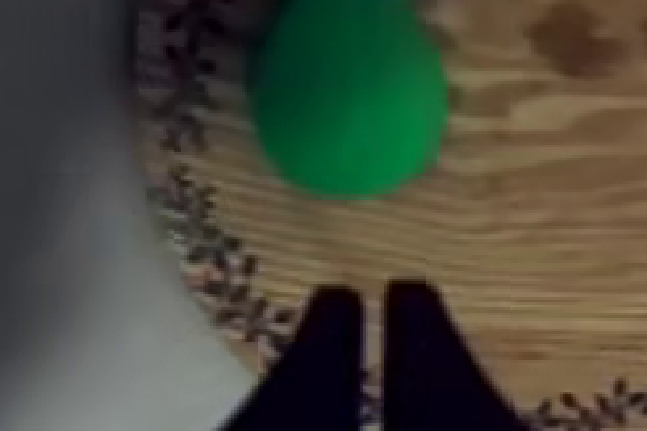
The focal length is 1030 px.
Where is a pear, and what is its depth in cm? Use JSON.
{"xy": [351, 80], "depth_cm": 30.1}
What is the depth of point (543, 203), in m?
0.376
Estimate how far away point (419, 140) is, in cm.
30.8
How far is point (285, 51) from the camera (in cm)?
30.9
